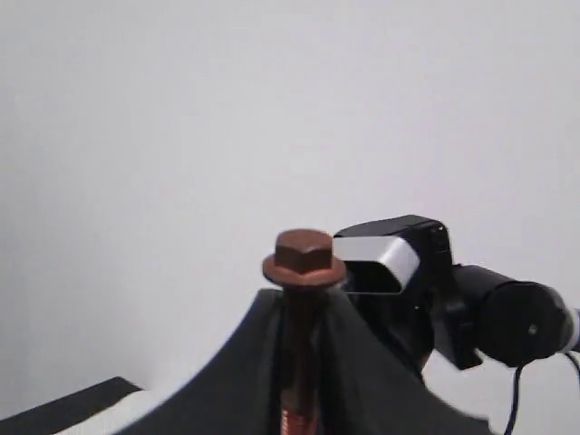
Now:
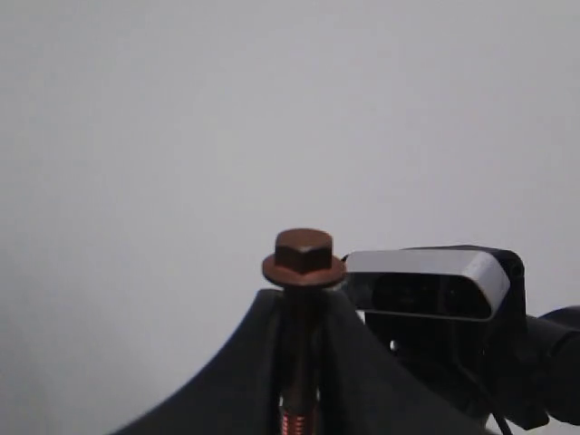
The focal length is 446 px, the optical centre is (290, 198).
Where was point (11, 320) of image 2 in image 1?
out of view
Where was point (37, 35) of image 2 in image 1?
out of view
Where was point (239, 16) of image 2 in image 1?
out of view
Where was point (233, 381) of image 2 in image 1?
on the gripper
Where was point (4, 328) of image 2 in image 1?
out of view
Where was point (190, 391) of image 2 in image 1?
on the gripper
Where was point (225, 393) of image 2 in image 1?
on the gripper
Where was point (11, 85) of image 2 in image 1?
out of view
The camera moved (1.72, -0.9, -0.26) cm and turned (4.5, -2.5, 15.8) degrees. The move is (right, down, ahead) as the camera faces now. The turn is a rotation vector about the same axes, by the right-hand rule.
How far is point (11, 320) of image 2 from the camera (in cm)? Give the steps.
Match in image 1: out of view, so can't triangulate
Depth by eye ≈ 70.1 cm
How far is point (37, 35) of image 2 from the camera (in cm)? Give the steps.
Match in image 1: out of view, so can't triangulate
Depth by eye ≈ 64.9 cm
